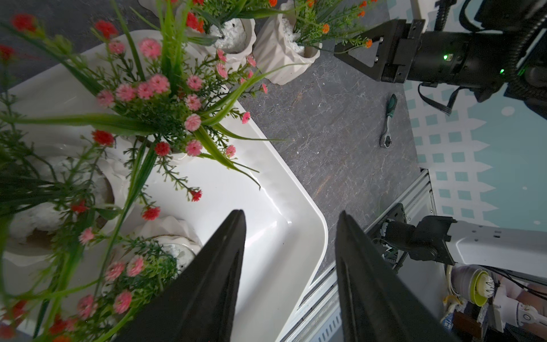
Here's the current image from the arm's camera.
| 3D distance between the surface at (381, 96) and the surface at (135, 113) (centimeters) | 63.6 |
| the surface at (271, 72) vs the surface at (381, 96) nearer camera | surface at (271, 72) |
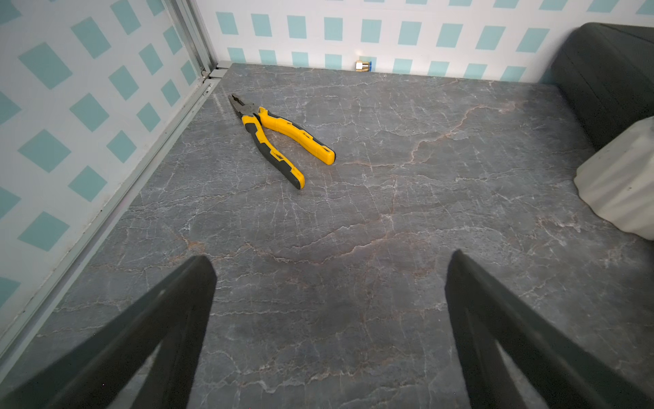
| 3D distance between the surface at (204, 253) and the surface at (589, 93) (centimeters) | 52.3 |
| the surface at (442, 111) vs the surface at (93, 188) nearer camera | surface at (93, 188) |
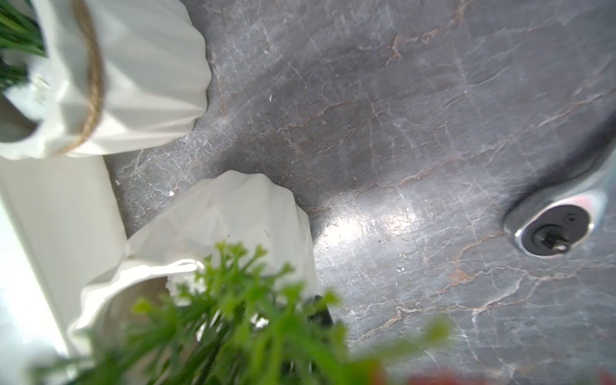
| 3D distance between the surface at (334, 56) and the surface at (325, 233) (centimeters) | 10.4 |
